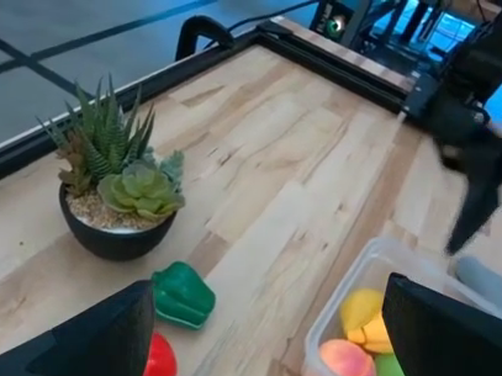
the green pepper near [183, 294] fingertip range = 9 in
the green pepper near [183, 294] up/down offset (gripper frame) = down by 4 in
